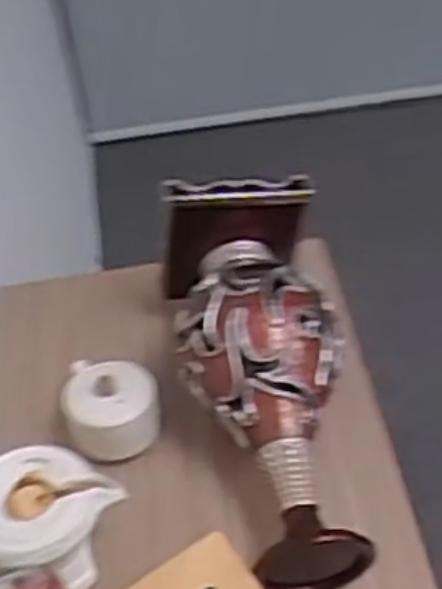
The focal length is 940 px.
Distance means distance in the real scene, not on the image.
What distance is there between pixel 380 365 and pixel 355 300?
0.15 meters

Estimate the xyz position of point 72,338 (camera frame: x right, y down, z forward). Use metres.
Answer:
(-0.174, 0.052, 1.112)

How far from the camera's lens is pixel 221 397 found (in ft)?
2.76

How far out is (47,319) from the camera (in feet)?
3.63

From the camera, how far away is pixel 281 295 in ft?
2.76

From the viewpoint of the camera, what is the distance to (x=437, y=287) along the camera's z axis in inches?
73.04

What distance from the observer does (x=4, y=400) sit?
3.895 feet

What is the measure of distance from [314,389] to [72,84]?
4.996 feet

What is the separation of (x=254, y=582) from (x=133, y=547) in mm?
191

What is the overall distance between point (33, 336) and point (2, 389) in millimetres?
102

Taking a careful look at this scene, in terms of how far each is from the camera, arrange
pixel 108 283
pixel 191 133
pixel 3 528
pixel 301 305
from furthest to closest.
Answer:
1. pixel 191 133
2. pixel 108 283
3. pixel 301 305
4. pixel 3 528

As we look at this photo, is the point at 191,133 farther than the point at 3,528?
Yes

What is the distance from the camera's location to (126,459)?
900 millimetres

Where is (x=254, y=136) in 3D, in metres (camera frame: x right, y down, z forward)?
(0.086, -0.394, 2.392)

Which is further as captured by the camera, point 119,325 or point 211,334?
point 119,325

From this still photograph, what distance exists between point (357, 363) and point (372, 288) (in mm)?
994

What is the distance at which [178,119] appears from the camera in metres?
2.44

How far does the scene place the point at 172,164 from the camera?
8.157 feet

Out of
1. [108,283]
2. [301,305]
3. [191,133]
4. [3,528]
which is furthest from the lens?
[191,133]

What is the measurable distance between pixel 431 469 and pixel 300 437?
89.0 centimetres

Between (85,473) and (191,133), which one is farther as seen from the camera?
(191,133)

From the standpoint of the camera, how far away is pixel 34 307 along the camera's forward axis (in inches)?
43.40

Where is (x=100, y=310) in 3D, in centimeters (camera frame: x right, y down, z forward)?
(-13.6, 1.8, 107.3)
